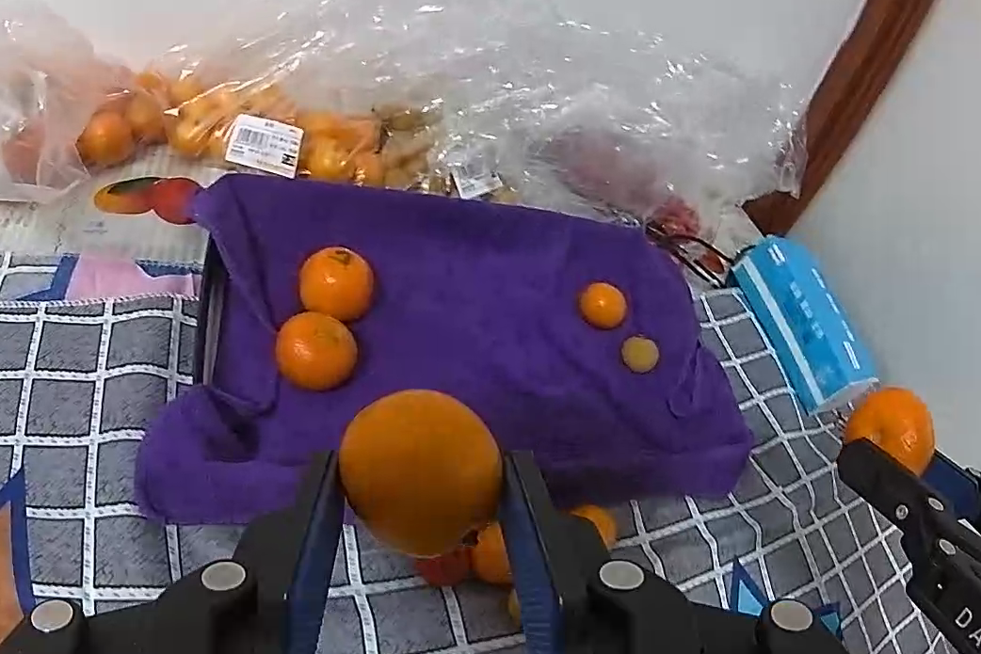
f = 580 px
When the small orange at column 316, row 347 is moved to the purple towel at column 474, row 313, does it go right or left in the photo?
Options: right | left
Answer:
right
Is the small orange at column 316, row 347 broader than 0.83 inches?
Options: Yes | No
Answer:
Yes
